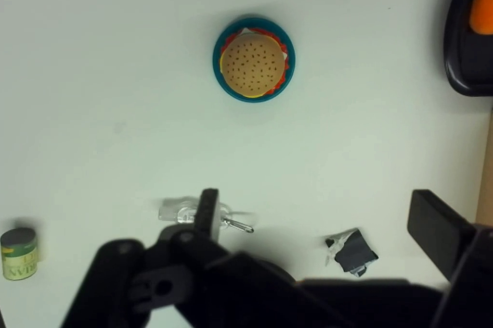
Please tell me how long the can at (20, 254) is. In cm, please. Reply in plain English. From one end to the other, the can at (20, 254) is roughly 7 centimeters.
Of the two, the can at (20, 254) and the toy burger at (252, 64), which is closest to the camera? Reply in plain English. Between the toy burger at (252, 64) and the can at (20, 254), the nearer to the camera turns out to be the toy burger.
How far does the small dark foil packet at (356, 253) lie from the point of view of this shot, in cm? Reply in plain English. The distance between the lens and the small dark foil packet at (356, 253) is 52 centimeters.
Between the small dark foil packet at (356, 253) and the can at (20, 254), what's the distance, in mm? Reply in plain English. The distance separating the small dark foil packet at (356, 253) and the can at (20, 254) is roughly 480 millimeters.
